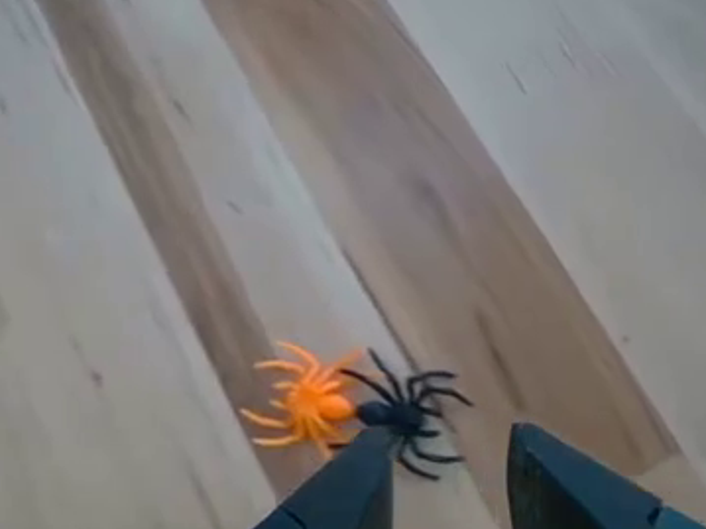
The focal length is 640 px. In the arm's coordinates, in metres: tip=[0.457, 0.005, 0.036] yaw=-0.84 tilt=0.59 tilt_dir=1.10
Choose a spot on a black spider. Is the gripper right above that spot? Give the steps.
Black spider: pixel (410, 413)
Where the gripper would land: (484, 453)
Offset right in the picture: about -0.017 m
Offset up in the picture: about 0.009 m
Picture right, in the arm's axes = (cos(yaw), sin(yaw)) = (cos(-0.84), sin(-0.84)) = (0.667, -0.745)
Picture up, in the arm's axes = (-sin(yaw), cos(yaw)) = (0.745, 0.667)
Move = offset right * picture right + offset up * picture up = -0.017 * (0.667, -0.745) + 0.009 * (0.745, 0.667) = (-0.005, 0.019) m
Goal = tip + move = (0.457, 0.005) + (-0.005, 0.019) = (0.452, 0.024) m
Length of the move = sqrt((-0.005)^2 + 0.019^2) = 0.01965 m
Lined up (within 0.02 m)? 0.01965 < 0.02, so yes
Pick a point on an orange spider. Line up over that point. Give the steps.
Orange spider: pixel (303, 404)
Where the gripper would land: (484, 453)
Offset right in the picture: about -0.044 m
Offset up in the picture: about 0.012 m
Picture right, in the arm's axes = (cos(yaw), sin(yaw)) = (cos(-0.84), sin(-0.84)) = (0.667, -0.745)
Picture up, in the arm's axes = (-sin(yaw), cos(yaw)) = (0.745, 0.667)
Move = offset right * picture right + offset up * picture up = -0.044 * (0.667, -0.745) + 0.012 * (0.745, 0.667) = (-0.020, 0.041) m
Goal = tip + move = (0.457, 0.005) + (-0.020, 0.041) = (0.437, 0.046) m
Length of the move = sqrt((-0.020)^2 + 0.041^2) = 0.046 m
Lined up before moving (within 0.02 m)? 0.046 >= 0.02, so no
